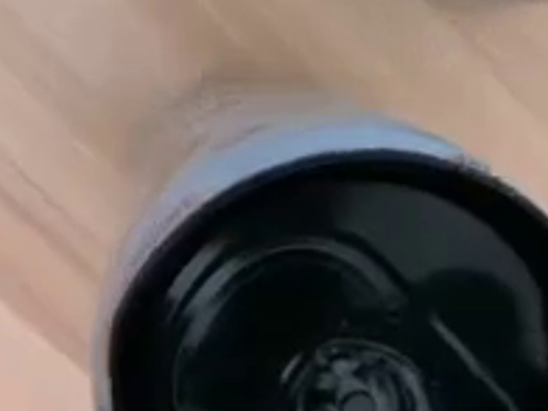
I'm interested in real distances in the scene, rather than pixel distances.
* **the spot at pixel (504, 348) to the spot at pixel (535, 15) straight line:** 15.6 centimetres
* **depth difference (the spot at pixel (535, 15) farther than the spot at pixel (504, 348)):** 13.5 centimetres
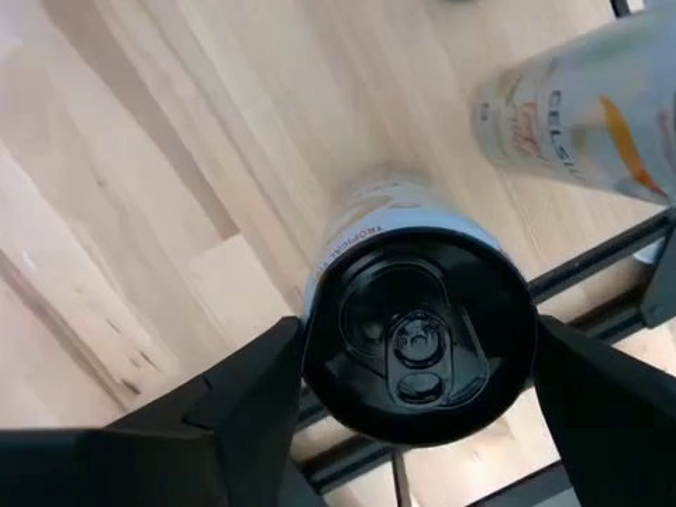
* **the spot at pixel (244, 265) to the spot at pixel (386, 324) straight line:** 21.2 centimetres
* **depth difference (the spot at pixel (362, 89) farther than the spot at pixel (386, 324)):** 12.8 centimetres
